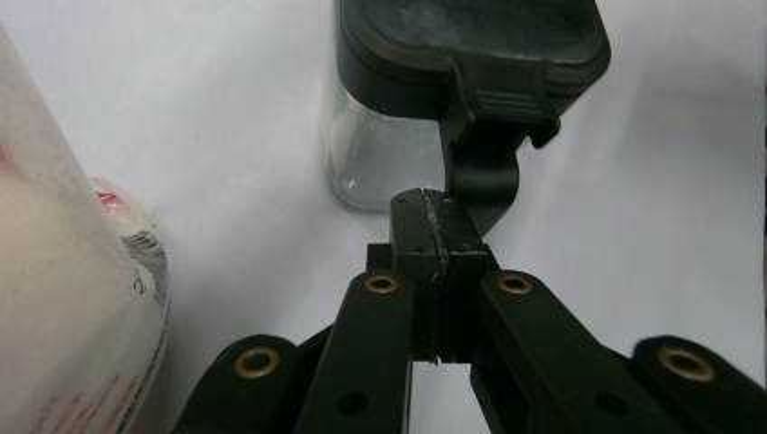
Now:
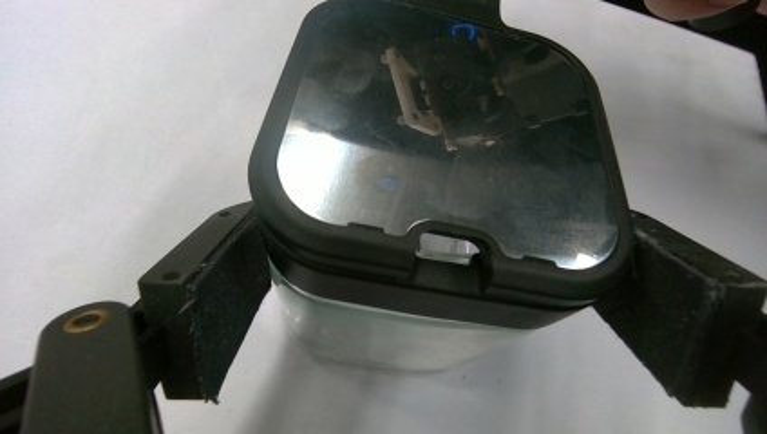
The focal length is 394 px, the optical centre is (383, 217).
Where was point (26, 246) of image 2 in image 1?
[179, 25]
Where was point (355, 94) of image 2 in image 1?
out of view
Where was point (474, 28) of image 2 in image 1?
out of view
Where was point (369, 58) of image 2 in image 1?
out of view
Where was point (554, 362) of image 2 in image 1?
[556, 158]
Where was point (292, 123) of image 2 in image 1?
out of view
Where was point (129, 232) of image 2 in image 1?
[250, 27]
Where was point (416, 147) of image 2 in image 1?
out of view
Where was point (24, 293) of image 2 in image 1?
[182, 53]
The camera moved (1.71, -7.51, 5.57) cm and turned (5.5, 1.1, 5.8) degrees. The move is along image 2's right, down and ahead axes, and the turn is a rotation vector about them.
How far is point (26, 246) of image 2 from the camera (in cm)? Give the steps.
In image 1: (179, 25)
Lens distortion: small
Without the rotation = (179, 25) rotated by (-5.5, -1.1, -5.8) degrees = (161, 89)
Shift in y = 89 − 246 = -157 px
Pixels from centre = 89 − 217 = -128 px
Depth = (focal length × move down − pixels from centre × move ahead) / shift = (394 × (-7.51) − (-128) × 5.57) / (-157) = (-2958.94 − (-712.96)) / (-157) = -2245.98 / (-157) = 14.3 cm
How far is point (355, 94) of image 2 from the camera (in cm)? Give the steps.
In image 1: out of view, so can't triangulate
Depth ≈ 7.5 cm
